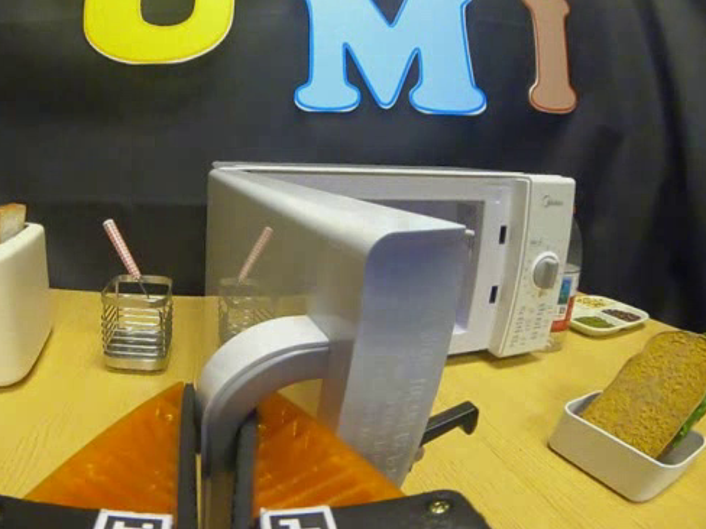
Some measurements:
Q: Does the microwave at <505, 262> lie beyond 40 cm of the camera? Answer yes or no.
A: yes
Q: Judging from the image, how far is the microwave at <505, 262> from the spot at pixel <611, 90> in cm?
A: 68.5
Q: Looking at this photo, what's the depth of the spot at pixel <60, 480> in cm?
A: 7.8
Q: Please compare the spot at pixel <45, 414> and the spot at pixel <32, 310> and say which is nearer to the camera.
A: spot at pixel <45, 414>
